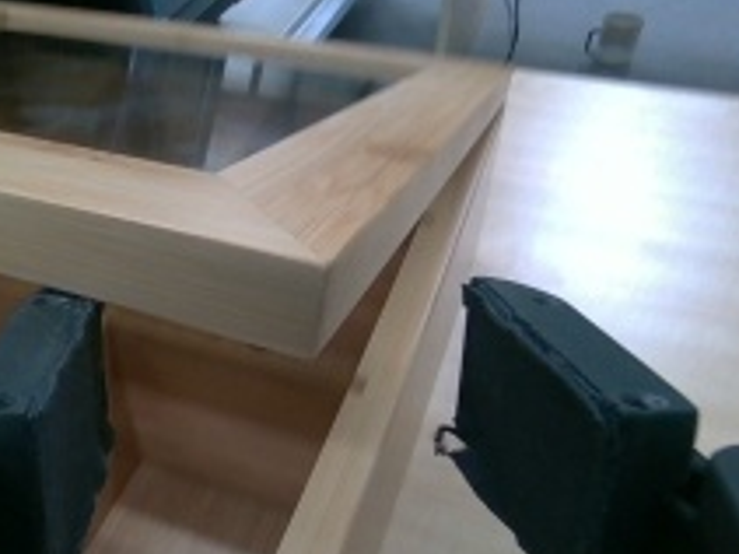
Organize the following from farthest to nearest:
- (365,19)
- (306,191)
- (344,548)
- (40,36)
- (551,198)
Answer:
(365,19)
(551,198)
(40,36)
(344,548)
(306,191)

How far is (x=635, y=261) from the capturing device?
0.34 metres

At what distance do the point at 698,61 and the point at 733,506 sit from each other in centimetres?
214.7

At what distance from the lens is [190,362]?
217 mm

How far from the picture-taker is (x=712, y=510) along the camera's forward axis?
70 millimetres

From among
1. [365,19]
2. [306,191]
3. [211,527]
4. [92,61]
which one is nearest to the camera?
[306,191]

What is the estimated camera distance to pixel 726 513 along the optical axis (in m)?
0.07

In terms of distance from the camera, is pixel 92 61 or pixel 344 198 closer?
pixel 344 198

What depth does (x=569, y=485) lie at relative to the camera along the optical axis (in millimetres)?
78

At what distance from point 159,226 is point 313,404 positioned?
13.4 centimetres

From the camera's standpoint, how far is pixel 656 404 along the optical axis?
0.243ft

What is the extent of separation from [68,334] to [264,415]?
146mm

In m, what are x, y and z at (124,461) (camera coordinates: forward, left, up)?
(0.239, 0.080, -0.060)

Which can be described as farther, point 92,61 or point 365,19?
point 365,19

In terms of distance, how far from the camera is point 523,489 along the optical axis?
0.09m

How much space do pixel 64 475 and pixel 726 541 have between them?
5.9 cm

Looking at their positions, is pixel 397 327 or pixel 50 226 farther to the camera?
pixel 397 327

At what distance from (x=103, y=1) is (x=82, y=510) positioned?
1.57m

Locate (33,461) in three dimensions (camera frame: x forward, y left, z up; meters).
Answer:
(0.065, 0.031, -0.017)

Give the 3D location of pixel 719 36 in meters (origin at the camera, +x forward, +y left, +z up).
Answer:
(2.109, -0.857, 0.602)

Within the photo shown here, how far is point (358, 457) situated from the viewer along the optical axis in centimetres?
16.3

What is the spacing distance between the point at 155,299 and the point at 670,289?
28.1 cm

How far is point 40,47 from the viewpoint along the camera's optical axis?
0.30 metres
